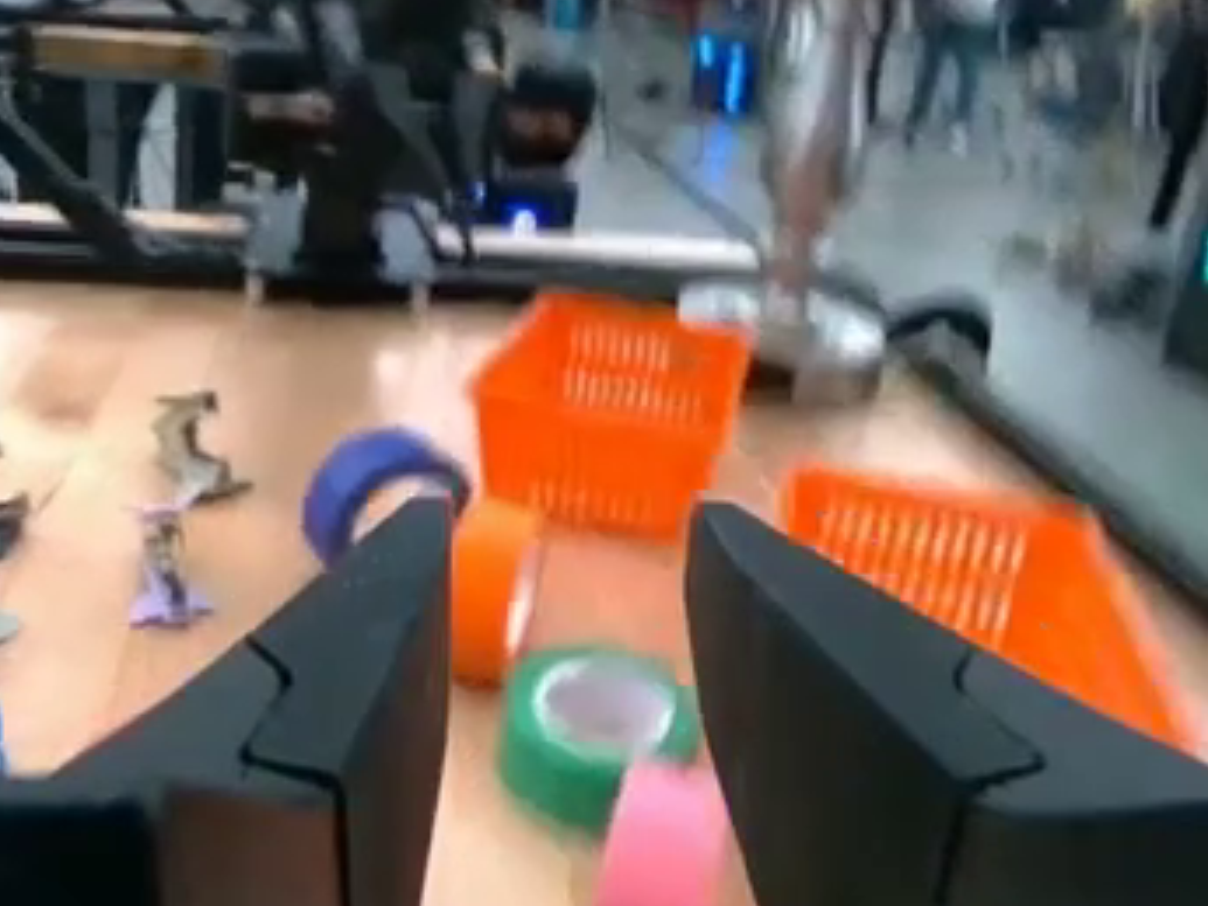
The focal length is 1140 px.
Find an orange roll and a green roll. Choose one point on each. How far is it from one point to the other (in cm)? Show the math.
Orange roll: pixel (498, 533), depth ~ 38.2 cm
Green roll: pixel (600, 711), depth ~ 36.1 cm
Gap in the image plane ~ 6.2 cm
Depth gap = 38.2 - 36.1 = 2.1 cm
Distance = sqrt(gap in the image plane**2 + depth gap**2) = sqrt(6.2**2 + 2.1**2) = 6.5 cm
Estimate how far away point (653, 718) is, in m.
0.353
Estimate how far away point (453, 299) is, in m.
0.772
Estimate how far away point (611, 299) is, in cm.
77.9
